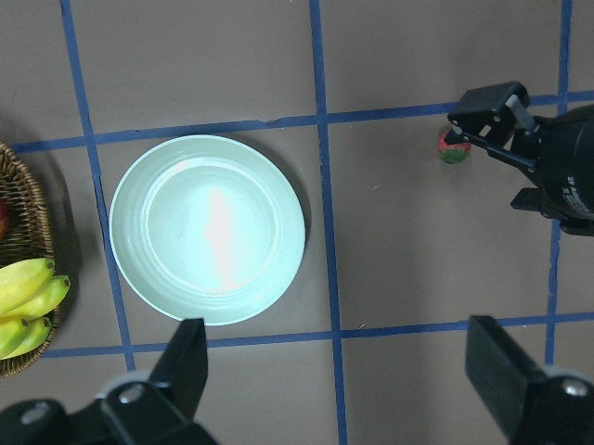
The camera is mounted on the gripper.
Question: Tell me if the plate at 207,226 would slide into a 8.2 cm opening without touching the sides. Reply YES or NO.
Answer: NO

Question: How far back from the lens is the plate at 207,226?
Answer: 45.6 cm

